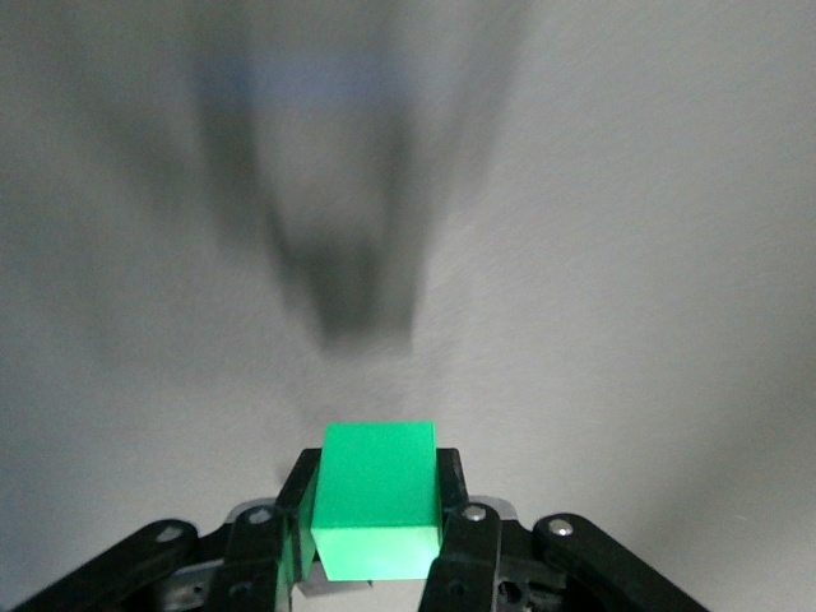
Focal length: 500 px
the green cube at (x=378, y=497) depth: 13.3 cm
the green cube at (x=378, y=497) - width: 3.4 cm
